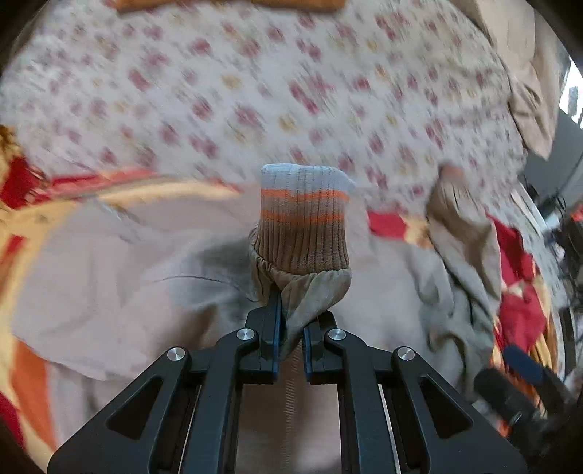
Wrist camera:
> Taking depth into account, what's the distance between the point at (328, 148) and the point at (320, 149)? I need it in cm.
1.2 centimetres
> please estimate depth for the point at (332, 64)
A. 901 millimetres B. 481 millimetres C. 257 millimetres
C. 257 millimetres
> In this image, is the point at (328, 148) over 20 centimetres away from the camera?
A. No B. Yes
B. Yes
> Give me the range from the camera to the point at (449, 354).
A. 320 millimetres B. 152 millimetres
B. 152 millimetres
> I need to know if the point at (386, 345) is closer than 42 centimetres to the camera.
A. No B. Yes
B. Yes
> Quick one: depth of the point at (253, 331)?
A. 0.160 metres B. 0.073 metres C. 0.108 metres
B. 0.073 metres
